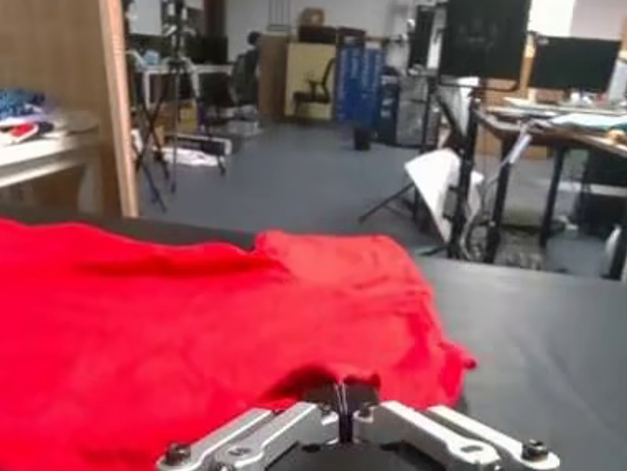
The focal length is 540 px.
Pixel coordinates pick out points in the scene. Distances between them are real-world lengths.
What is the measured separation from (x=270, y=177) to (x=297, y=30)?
3345 mm

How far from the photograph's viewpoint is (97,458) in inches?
9.44

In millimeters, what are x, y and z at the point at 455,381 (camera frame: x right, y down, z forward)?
(83, 86, 315)

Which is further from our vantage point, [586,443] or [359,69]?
[359,69]

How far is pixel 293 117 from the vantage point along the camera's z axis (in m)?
7.11

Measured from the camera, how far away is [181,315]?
0.38m

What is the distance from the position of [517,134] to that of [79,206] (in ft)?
4.87

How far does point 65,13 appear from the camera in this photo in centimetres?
137.8

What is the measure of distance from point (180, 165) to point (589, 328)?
14.140 feet

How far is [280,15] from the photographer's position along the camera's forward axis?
272.66 inches

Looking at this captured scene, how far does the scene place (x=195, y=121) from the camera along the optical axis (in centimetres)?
565.6

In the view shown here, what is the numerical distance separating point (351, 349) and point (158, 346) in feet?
0.40

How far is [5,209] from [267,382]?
1.482 feet

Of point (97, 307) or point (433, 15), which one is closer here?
point (97, 307)

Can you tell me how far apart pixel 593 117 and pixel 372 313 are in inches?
62.74

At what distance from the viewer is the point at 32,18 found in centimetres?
137.8

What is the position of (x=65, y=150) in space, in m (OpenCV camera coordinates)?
(-0.490, -0.166, 1.073)

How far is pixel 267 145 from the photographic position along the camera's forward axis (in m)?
5.56

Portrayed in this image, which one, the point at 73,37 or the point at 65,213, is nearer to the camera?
the point at 65,213

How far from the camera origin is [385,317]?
0.40 meters

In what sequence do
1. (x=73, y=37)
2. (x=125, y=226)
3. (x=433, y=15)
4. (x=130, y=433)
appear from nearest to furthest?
(x=130, y=433)
(x=125, y=226)
(x=73, y=37)
(x=433, y=15)

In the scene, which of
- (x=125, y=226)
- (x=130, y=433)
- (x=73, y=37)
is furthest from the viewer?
(x=73, y=37)

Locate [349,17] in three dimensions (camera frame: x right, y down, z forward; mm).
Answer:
(448, -2711, 6904)
